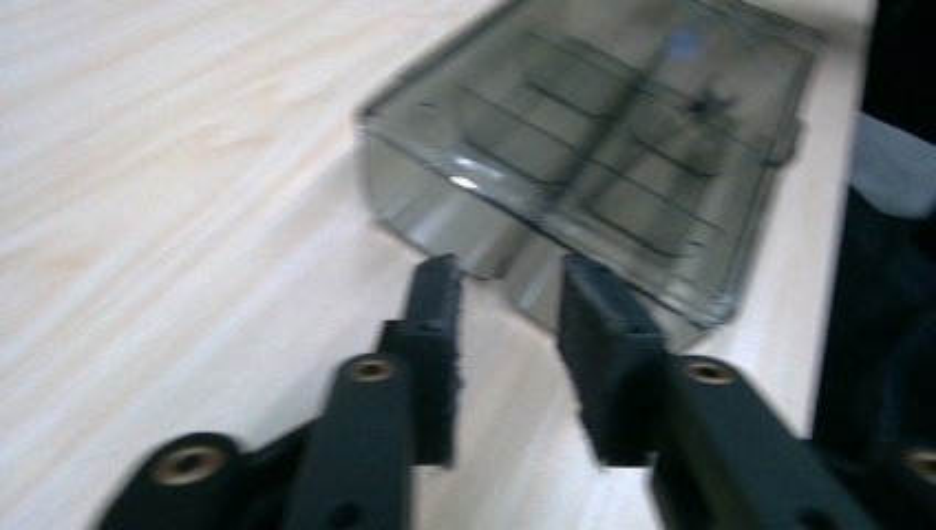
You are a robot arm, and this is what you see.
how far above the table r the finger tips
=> about 2.2 inches
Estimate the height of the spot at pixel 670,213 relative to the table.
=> about 0.0 inches
